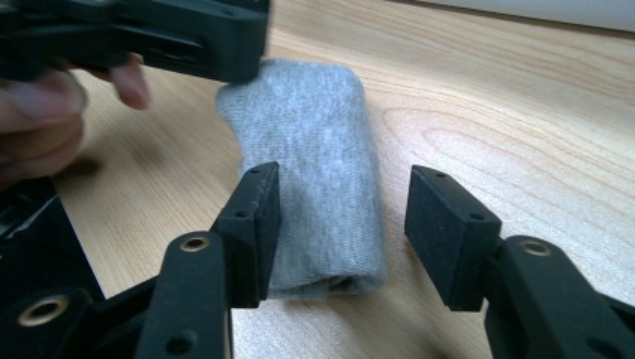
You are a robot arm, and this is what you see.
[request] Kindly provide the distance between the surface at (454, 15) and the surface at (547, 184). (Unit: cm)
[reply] ~10.1 centimeters.
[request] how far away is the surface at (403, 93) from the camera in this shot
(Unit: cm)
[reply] ~14.6 centimeters.
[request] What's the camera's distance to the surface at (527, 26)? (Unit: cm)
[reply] ~14.4 centimeters.
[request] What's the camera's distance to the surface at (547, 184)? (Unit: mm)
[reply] ~107 millimeters.
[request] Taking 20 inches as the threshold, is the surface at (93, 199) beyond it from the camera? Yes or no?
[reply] No.
